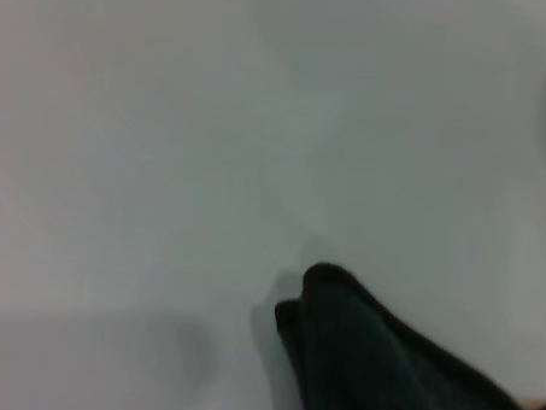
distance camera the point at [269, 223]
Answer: Maybe 256 millimeters.
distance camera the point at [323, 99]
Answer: Maybe 280 millimeters.
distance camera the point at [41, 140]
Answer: Maybe 255 millimeters.
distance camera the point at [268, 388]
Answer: Maybe 233 millimeters.
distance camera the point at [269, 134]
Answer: Maybe 270 millimeters.
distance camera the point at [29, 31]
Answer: Maybe 272 millimeters.
